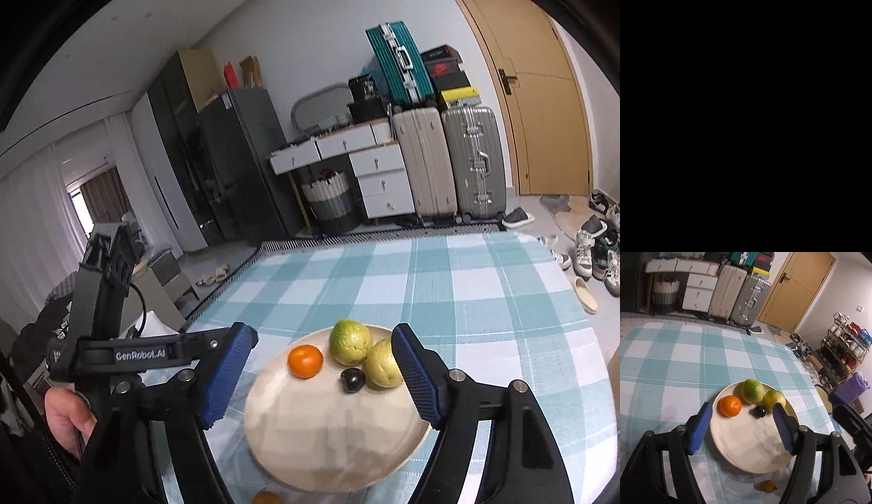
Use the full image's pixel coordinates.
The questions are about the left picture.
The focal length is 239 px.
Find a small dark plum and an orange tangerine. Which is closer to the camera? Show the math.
Small dark plum: pixel (353, 380), depth ≈ 22.8 cm
Orange tangerine: pixel (305, 360), depth ≈ 25.9 cm
Depths: 22.8 < 25.9
Answer: small dark plum
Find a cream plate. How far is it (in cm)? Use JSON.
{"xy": [329, 434], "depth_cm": 19.6}
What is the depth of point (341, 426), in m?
0.202
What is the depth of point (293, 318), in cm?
39.1
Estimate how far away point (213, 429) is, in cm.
23.3
